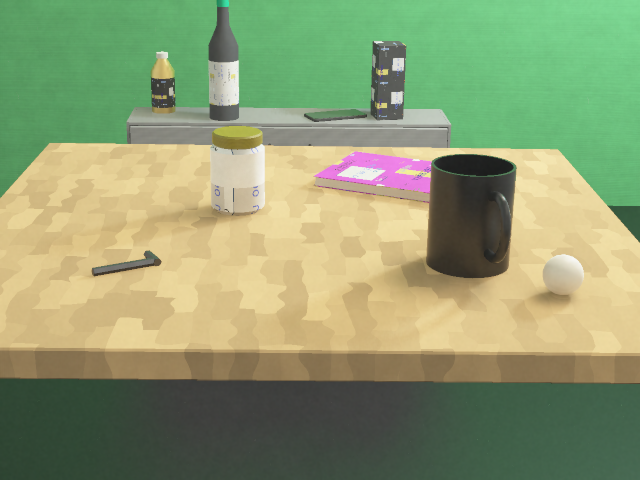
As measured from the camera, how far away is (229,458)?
7.085 ft

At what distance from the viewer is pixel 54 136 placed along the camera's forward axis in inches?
143.24

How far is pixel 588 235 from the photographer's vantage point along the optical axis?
1.223 meters

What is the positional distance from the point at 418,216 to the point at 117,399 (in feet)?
4.278

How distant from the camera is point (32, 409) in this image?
2.337 m

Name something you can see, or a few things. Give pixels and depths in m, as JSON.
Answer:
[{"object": "hex key", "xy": [128, 265], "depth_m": 1.093}, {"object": "jar", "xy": [237, 170], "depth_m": 1.244}]

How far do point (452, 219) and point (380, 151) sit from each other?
49.7 cm

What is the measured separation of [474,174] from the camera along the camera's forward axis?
1141 mm

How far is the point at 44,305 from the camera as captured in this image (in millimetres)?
1007

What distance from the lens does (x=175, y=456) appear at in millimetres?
2163

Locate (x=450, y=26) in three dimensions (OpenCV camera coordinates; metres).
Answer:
(0.436, -0.713, 3.566)

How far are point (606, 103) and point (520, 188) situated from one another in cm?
242.6

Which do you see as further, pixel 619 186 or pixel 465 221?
pixel 619 186

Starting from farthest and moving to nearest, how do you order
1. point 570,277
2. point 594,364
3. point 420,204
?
point 420,204 > point 570,277 > point 594,364

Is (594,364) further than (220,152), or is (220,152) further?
(220,152)

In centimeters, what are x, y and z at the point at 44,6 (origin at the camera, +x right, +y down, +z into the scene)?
(-90.1, -76.3, 349.2)

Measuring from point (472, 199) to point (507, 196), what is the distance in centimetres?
3.9

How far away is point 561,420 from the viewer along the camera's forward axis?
2330mm
